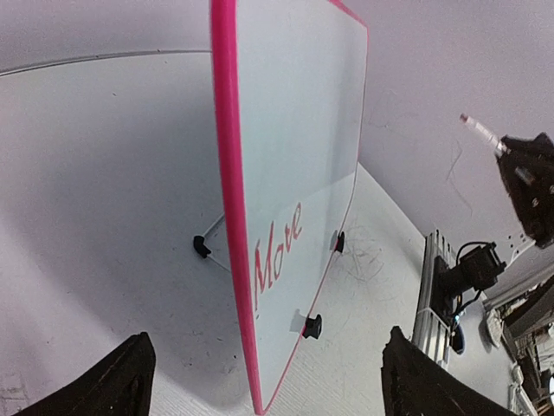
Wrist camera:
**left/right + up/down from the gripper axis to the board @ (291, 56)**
Right by 0.8 cm, then up by 9.3 cm.

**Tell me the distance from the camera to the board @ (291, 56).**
About 10.8 cm.

